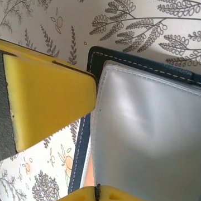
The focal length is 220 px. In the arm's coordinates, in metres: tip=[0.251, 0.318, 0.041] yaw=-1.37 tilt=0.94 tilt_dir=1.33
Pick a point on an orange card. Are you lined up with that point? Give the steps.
Orange card: at (88, 176)
Where the gripper would land if it went straight down: (136, 181)
Offset right in the image ≈ -0.040 m
Offset up in the image ≈ -0.008 m (measured in the arm's xy plane; from this camera angle, the point appears above the landing spot)
Image right, in the arm's axes = (cos(yaw), sin(yaw)) = (cos(-1.37), sin(-1.37)) = (0.199, -0.980)
Image up, in the arm's axes = (-sin(yaw), cos(yaw)) = (0.980, 0.199)
Move = offset right × image right + offset up × image up = -0.040 × (0.199, -0.980) + (-0.008) × (0.980, 0.199) = (-0.016, 0.038) m
Target = tip + move = (0.251, 0.318) + (-0.016, 0.038) = (0.235, 0.356) m
Length of the move = √((-0.016)² + 0.038²) = 0.041 m
Lined up (within 0.02 m)? 0.041 ≥ 0.02, so no
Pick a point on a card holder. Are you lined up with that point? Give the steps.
Card holder: at (148, 65)
Where the gripper would land if it went straight down: (136, 181)
Offset right in the image ≈ 0.008 m
Offset up in the image ≈ 0.056 m
Image right, in the arm's axes = (cos(yaw), sin(yaw)) = (cos(-1.37), sin(-1.37)) = (0.199, -0.980)
Image up, in the arm's axes = (-sin(yaw), cos(yaw)) = (0.980, 0.199)
Move = offset right × image right + offset up × image up = 0.008 × (0.199, -0.980) + 0.056 × (0.980, 0.199) = (0.056, 0.003) m
Target = tip + move = (0.251, 0.318) + (0.056, 0.003) = (0.307, 0.321) m
Length of the move = √(0.056² + 0.003²) = 0.056 m
Lined up (within 0.02 m)? 0.056 ≥ 0.02, so no
